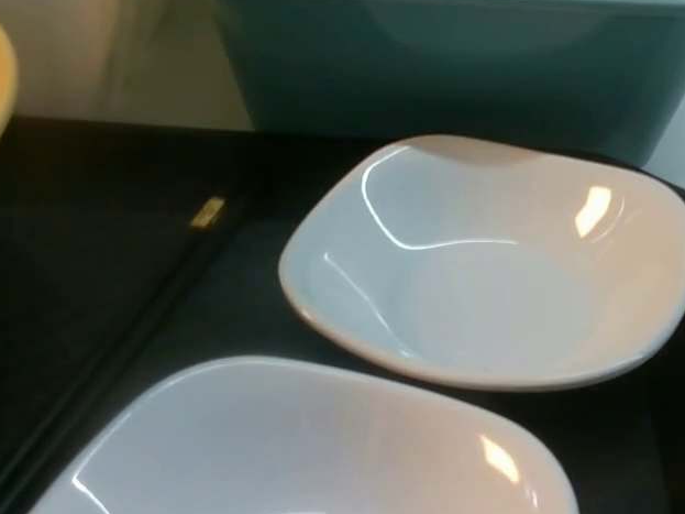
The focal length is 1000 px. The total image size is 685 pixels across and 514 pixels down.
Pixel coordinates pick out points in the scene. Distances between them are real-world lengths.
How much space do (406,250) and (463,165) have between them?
42mm

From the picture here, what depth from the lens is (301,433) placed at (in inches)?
10.65

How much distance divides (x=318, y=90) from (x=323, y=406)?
0.164 metres

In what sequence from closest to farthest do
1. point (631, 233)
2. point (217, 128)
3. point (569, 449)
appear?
1. point (569, 449)
2. point (631, 233)
3. point (217, 128)

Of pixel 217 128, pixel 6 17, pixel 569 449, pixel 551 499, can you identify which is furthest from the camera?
pixel 217 128

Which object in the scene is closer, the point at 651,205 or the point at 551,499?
the point at 551,499

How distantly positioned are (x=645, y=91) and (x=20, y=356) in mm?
243

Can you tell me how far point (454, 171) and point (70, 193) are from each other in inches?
5.82

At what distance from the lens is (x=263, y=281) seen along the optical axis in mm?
355

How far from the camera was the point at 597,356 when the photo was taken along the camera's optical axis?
11.37 inches

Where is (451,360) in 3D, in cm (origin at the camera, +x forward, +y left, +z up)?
(31.4, -3.4, -3.3)

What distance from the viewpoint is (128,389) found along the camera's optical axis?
0.315 metres

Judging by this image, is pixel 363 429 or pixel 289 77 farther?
pixel 289 77

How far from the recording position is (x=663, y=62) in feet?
1.201

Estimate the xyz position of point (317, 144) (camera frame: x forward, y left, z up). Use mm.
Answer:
(409, 10, 45)

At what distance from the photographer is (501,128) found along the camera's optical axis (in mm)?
401

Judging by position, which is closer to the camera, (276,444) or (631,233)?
(276,444)

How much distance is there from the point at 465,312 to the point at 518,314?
0.018 m

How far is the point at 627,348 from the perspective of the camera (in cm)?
28.0

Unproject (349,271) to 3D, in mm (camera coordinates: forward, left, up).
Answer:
(329, -2, -5)

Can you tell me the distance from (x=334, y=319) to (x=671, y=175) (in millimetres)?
188

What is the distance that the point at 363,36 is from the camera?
37.2 centimetres

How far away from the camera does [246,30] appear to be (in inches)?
14.83
